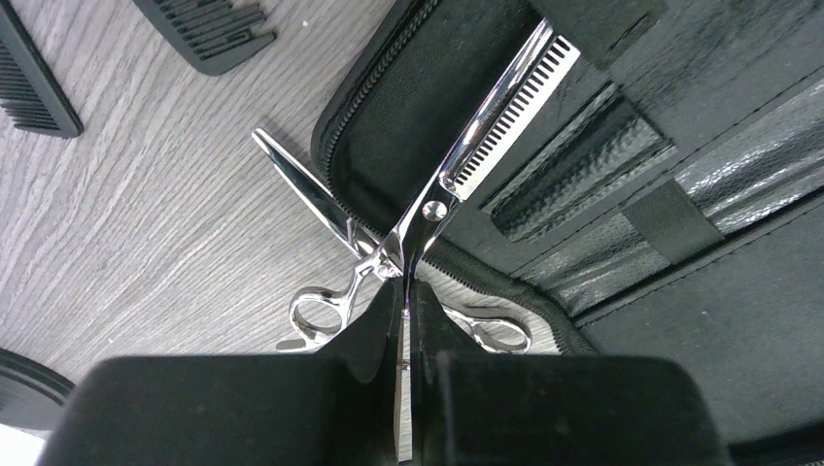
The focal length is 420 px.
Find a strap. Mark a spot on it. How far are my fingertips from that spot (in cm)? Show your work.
Where the fingertips would meet: at (402, 285), depth ≈ 14.9 cm
Strap: at (668, 218), depth ≈ 13.2 cm
Ahead = object depth − fingertip depth = 13.2 − 14.9 = -1.7 cm
Right of the fingertips ≈ 8.5 cm
Down from the fingertips ≈ -2.3 cm
Total distance = √(ahead² + right² + down²) = √((-1.7)² + 8.5² + (-2.3)²) = 9.0 cm
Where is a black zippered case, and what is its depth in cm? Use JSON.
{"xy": [636, 225], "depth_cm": 13.6}
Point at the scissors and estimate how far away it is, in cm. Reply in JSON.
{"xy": [356, 237], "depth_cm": 15.3}
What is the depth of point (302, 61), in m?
0.122
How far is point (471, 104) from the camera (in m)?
0.112
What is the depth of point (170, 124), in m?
0.142
